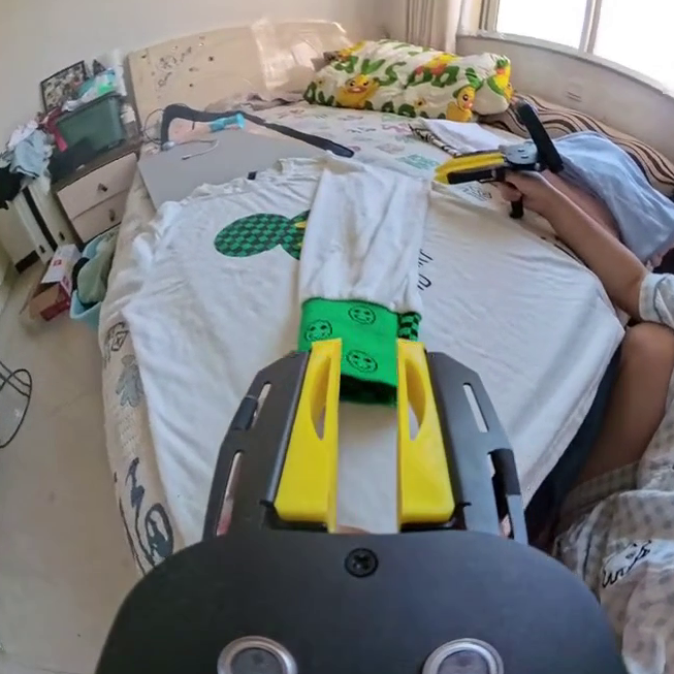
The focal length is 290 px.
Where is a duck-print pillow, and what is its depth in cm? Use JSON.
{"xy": [374, 75], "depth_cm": 125.6}
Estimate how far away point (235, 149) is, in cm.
85.0
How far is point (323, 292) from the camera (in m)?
0.349
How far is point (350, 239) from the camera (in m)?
0.419
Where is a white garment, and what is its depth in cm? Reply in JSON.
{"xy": [363, 237], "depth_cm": 41.9}
